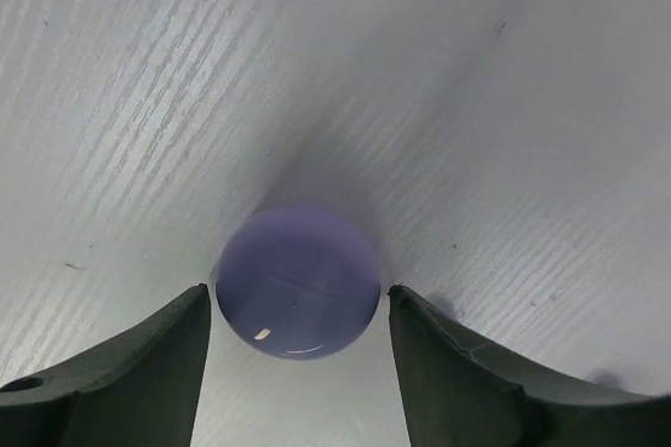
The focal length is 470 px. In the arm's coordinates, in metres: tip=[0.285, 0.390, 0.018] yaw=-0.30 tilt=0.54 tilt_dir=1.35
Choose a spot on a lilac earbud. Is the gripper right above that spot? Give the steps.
Lilac earbud: at (298, 282)
Spot straight below the gripper: (299, 294)
Error right in the image ≈ 0.001 m
Error up in the image ≈ 0.011 m
Image right, in the arm's axes = (cos(yaw), sin(yaw)) = (cos(-0.30), sin(-0.30)) = (0.955, -0.296)
Image up, in the arm's axes = (-sin(yaw), cos(yaw)) = (0.296, 0.955)
Move = error right × image right + error up × image up = 0.001 × (0.955, -0.296) + 0.011 × (0.296, 0.955) = (0.004, 0.010) m
Target = tip + move = (0.285, 0.390) + (0.004, 0.010) = (0.289, 0.400) m
Length of the move = √(0.004² + 0.010²) = 0.011 m
Lined up (within 0.02 m)? 0.011 < 0.02, so yes
